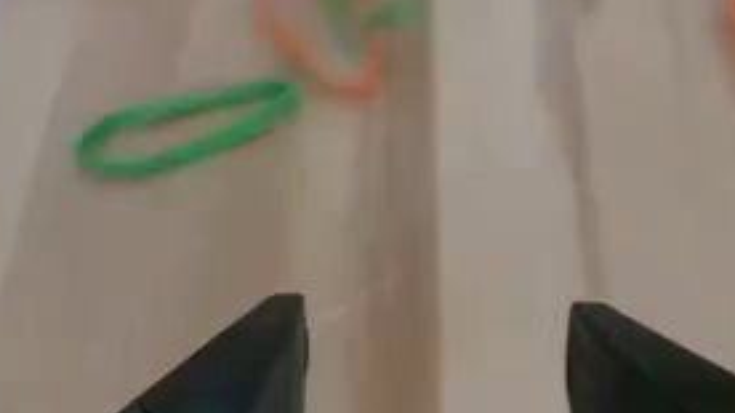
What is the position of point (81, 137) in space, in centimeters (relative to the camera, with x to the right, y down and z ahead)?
(-10.0, -2.4, 30.0)

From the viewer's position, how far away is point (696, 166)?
25.9 centimetres

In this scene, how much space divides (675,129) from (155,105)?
0.571 feet

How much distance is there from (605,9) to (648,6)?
1.4 cm

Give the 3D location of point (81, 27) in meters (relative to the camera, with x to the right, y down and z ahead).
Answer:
(-0.111, -0.069, 0.331)

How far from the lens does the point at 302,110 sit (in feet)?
0.964

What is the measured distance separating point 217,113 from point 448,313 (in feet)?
0.364

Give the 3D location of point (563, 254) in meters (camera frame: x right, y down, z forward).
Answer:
(0.057, 0.014, 0.251)

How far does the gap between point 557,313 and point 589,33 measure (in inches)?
4.08

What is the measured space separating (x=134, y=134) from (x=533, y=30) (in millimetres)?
143

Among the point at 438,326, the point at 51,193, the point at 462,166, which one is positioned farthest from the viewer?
the point at 51,193

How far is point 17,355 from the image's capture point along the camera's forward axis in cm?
26.2

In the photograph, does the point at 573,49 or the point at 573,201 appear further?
the point at 573,49

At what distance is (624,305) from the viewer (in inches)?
9.46

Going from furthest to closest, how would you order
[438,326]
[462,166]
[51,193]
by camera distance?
[51,193]
[462,166]
[438,326]

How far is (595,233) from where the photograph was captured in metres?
0.253

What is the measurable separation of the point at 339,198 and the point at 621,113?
93 millimetres

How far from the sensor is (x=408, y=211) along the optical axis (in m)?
0.267

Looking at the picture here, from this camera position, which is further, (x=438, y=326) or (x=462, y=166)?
(x=462, y=166)

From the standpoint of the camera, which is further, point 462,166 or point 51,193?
point 51,193

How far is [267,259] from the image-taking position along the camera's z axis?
0.265 m

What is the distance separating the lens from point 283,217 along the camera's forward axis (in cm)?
27.3

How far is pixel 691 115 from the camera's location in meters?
0.269
